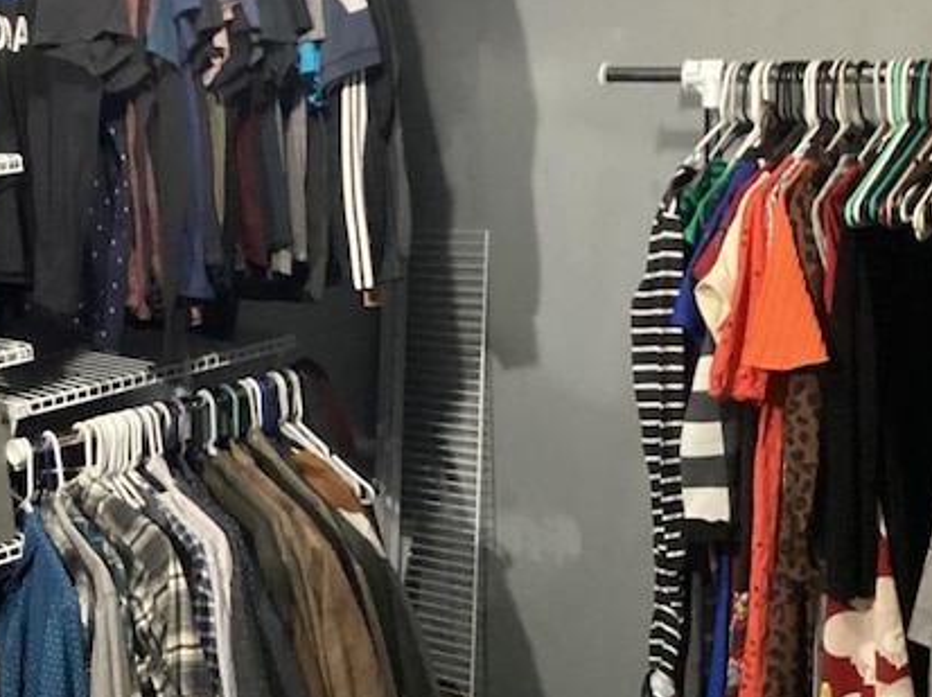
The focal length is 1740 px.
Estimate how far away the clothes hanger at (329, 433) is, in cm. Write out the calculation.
Opposite edges: (298, 360), (363, 508)
True size ~ 27.9 cm
Size in pixels = sqrt((363 - 298)**2 + (508 - 360)**2) = 162 px
Depth = focal length * true size / size in pixels = 1740 * 27.9 / 162 = 299.7 cm
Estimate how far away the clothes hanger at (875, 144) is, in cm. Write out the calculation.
Opposite edges: (894, 59), (859, 224)
True size ~ 24.9 cm
Size in pixels = sqrt((894 - 859)**2 + (224 - 59)**2) = 169 px
Depth = focal length * true size / size in pixels = 1740 * 24.9 / 169 = 256.4 cm
